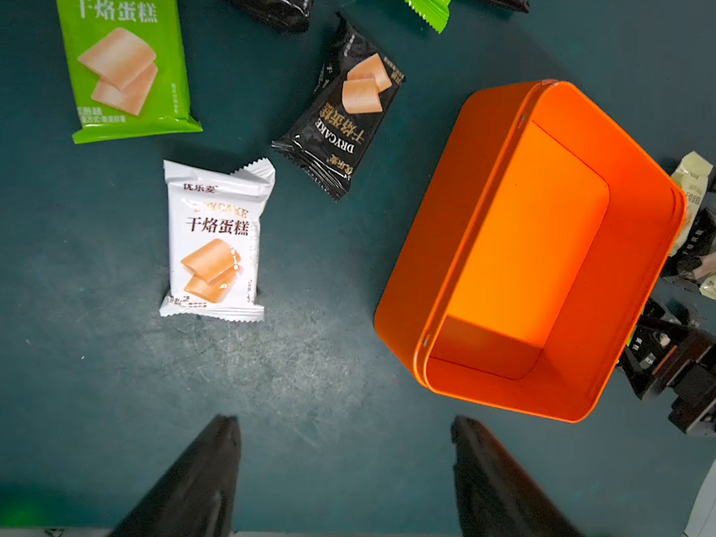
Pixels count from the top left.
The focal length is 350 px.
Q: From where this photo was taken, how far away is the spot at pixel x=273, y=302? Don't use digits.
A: twenty-two centimetres
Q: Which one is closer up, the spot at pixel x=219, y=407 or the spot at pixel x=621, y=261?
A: the spot at pixel x=219, y=407
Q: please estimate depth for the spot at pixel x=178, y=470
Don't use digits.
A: seven centimetres
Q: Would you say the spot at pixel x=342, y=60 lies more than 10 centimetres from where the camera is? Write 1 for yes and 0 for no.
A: 1
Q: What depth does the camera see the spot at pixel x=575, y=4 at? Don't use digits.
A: twenty-four centimetres
